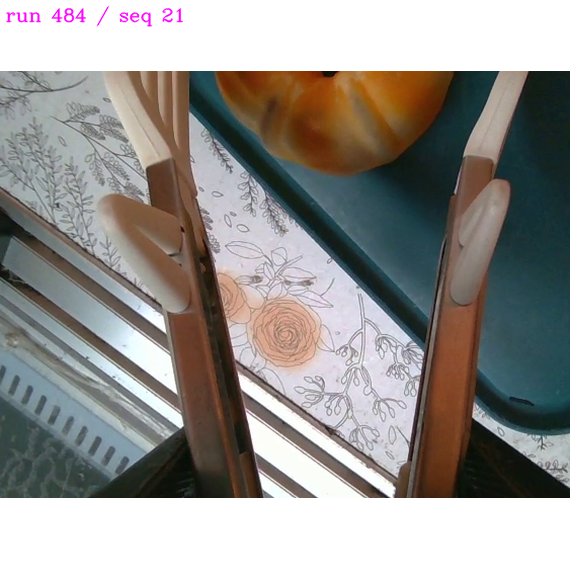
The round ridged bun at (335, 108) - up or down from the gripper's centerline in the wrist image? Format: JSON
{"result": "up"}
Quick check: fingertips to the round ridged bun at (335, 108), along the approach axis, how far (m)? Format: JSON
{"result_m": 0.073}
